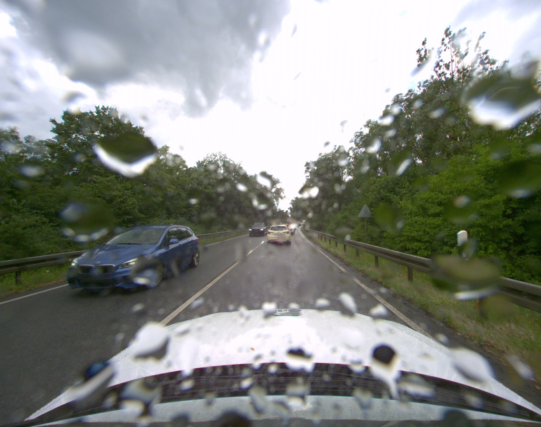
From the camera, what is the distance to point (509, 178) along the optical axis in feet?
19.5

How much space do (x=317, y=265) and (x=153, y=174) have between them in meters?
14.9

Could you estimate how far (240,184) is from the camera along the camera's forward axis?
145 ft

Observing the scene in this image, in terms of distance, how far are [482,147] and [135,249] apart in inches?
423

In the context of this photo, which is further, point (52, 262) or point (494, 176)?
point (52, 262)

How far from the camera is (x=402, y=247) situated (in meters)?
8.48

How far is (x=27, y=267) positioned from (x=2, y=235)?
3.02 meters

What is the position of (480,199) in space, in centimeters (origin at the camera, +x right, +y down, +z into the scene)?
(544, -35, 585)

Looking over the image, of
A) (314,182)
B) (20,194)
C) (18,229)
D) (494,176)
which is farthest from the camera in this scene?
(314,182)

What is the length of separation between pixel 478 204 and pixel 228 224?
3386 cm

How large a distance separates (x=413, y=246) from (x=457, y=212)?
180 centimetres

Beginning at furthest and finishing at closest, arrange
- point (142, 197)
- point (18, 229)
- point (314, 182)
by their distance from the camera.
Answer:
point (314, 182), point (142, 197), point (18, 229)

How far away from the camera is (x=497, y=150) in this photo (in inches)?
252

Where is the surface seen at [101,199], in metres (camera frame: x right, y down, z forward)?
(-9.75, -0.80, 13.92)

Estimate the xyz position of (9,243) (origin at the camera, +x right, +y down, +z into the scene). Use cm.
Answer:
(-817, 95, 762)

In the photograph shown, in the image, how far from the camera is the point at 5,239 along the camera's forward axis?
7517 mm

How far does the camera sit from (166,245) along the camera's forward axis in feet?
22.0

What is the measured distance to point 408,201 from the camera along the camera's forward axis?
32.5 feet

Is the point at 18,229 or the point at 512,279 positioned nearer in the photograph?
the point at 512,279

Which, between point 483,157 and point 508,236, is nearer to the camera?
point 508,236

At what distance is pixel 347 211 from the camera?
23.3 m

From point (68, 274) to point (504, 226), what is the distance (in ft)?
41.8

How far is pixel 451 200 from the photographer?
6.75 m
